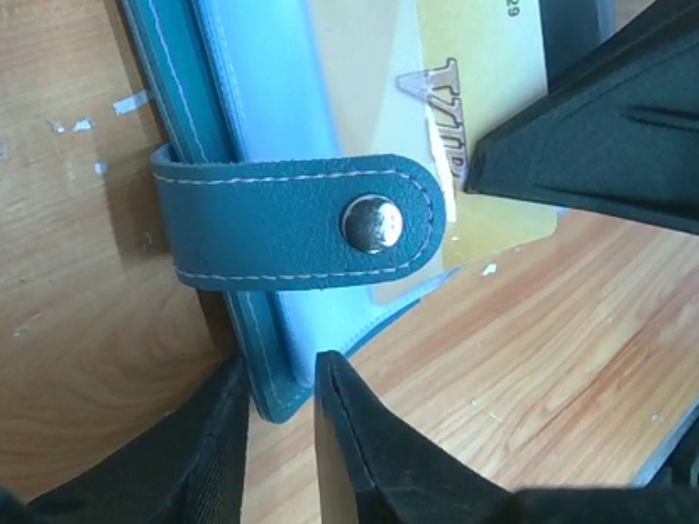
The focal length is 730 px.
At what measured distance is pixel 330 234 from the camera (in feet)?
0.39

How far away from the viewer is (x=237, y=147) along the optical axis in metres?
0.13

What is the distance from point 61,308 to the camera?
12.0 cm

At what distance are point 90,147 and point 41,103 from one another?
0.01m

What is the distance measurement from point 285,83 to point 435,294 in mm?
84

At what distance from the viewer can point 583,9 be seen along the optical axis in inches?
7.68

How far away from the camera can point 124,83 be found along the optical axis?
124 millimetres

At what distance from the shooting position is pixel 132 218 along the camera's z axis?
12.9cm

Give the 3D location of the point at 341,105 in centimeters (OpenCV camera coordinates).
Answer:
(-0.2, -3.1, 14.7)

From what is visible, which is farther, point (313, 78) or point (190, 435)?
point (313, 78)

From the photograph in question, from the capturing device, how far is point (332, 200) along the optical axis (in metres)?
0.12

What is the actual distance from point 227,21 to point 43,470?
85mm

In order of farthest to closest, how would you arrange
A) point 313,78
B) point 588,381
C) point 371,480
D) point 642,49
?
point 588,381 → point 642,49 → point 313,78 → point 371,480

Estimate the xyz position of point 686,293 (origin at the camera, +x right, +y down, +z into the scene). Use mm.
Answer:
(150, 14, 342)

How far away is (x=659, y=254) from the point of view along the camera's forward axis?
0.31 metres

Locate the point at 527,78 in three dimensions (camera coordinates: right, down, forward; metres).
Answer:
(0.040, -0.042, 0.174)

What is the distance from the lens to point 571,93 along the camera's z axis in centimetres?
17.0

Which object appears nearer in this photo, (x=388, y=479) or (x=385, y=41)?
(x=388, y=479)

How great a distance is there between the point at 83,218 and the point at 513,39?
10.4 cm

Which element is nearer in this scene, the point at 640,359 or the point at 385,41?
the point at 385,41

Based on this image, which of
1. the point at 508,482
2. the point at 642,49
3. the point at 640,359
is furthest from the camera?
the point at 640,359

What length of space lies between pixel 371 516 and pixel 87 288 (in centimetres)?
7.5

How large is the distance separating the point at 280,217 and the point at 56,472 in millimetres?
60
